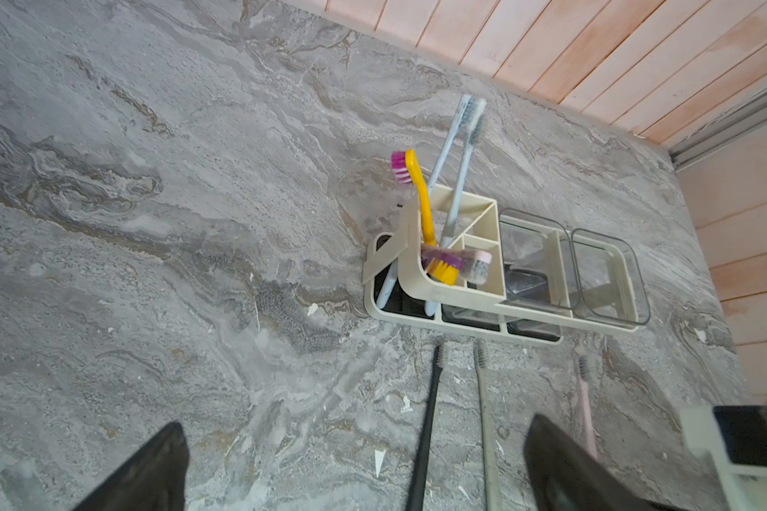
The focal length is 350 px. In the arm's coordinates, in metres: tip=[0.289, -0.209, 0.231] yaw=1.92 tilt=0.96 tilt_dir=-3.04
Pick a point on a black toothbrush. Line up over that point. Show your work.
Black toothbrush: pixel (415, 497)
Spot straight below the gripper: (265, 419)
Offset right in the image ≈ 0.126 m
Offset up in the image ≈ -0.054 m
Image right, in the arm's axes = (cos(yaw), sin(yaw)) = (cos(1.92), sin(1.92)) = (-0.342, 0.940)
Image up, in the arm's axes = (-sin(yaw), cos(yaw)) = (-0.940, -0.342)
Move = offset right × image right + offset up × image up = 0.126 × (-0.342, 0.940) + (-0.054) × (-0.940, -0.342) = (0.008, 0.137) m
New position = tip + move = (0.289, -0.209) + (0.008, 0.137) = (0.297, -0.072) m
Distance to move = √(0.008² + 0.137²) = 0.137 m
Lined up before the move (within 0.02 m)? 0.137 ≥ 0.02, so no
